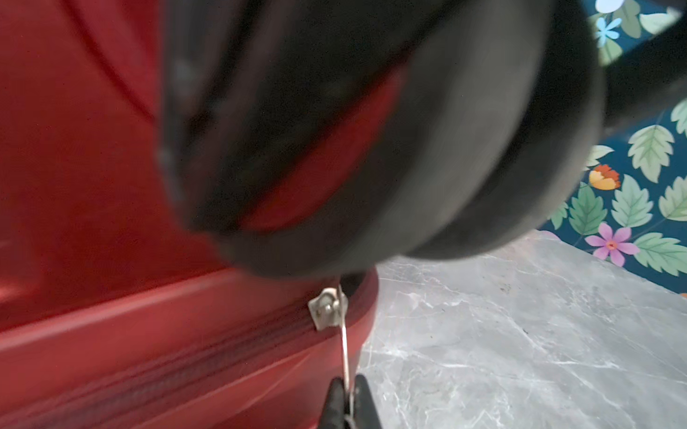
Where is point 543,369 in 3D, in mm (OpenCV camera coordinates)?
(170, 123, 258)

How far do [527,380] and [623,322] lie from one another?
16.4cm

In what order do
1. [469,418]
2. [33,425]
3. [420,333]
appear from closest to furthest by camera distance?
1. [33,425]
2. [469,418]
3. [420,333]

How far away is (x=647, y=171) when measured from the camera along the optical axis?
41.5 centimetres

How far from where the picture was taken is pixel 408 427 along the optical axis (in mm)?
206

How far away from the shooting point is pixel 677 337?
1.010 ft

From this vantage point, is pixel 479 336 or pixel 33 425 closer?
pixel 33 425

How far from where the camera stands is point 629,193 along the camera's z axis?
43.4 cm

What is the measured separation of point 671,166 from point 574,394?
35.2 centimetres

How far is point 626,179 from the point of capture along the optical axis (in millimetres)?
433

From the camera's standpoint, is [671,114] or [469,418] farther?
[671,114]

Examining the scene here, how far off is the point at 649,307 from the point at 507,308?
18.1 centimetres

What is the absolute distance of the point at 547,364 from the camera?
10.37 inches

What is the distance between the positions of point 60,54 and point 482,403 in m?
0.275

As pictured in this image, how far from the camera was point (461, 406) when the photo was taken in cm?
22.2

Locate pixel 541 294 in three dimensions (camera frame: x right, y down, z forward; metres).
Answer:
(0.225, 0.085, 0.346)

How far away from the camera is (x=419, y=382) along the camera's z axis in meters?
0.235

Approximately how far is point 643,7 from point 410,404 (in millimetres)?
535

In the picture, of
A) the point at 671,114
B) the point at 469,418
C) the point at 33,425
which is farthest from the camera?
the point at 671,114

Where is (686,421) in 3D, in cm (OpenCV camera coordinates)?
(26.4, 14.8, 23.0)

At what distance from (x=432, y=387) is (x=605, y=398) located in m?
0.143

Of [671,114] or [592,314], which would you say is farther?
[671,114]

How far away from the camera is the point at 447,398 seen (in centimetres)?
22.6
